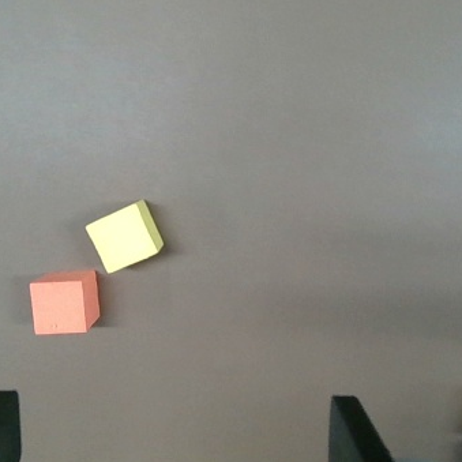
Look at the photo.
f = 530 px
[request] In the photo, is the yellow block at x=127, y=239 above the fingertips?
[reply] yes
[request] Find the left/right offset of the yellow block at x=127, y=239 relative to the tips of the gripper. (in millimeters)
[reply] left 79
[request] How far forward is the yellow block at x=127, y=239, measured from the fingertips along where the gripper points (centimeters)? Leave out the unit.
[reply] 41.8
